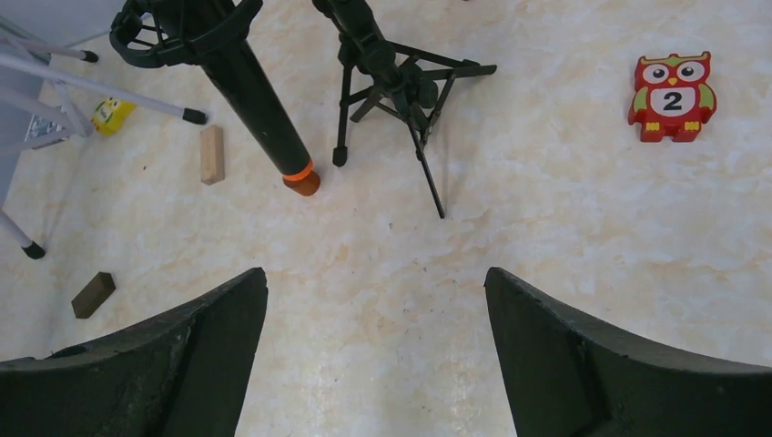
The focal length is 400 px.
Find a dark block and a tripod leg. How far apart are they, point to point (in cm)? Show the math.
Dark block: pixel (95, 293), depth: about 50.6 cm
Tripod leg: pixel (419, 149), depth: about 33.8 cm
Gap in the image plane: about 43.5 cm
Depth gap = 50.6 - 33.8 = 16.8 cm
Distance = sqrt(gap in the image plane^2 + depth gap^2) = sqrt(43.5^2 + 16.8^2) = 46.6 cm
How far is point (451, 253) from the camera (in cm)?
35.7
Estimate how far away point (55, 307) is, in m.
0.549
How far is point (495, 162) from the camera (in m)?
0.365
